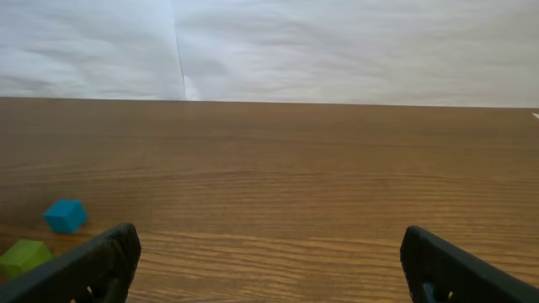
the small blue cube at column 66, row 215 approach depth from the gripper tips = 16.0 centimeters.
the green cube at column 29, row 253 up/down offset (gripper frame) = Down by 13.2 centimeters.
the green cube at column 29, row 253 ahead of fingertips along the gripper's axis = 10.7 centimeters.
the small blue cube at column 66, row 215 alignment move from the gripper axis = Left by 23.0 centimeters, down by 13.2 centimeters.
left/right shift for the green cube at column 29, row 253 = Left by 22.9 centimeters.
